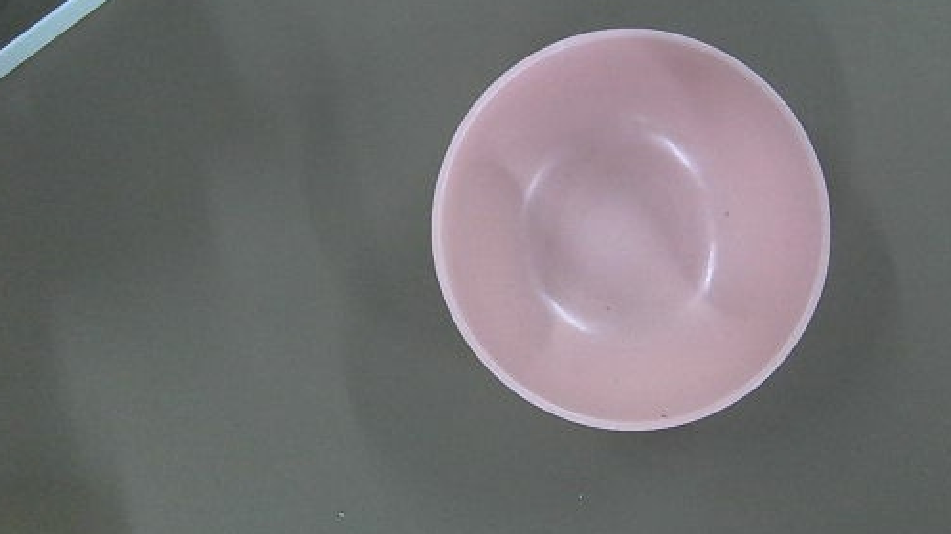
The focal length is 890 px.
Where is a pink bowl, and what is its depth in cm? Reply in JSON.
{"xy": [630, 201], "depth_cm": 35.0}
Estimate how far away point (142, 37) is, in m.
0.344
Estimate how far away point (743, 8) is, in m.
0.364
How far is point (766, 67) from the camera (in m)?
0.364
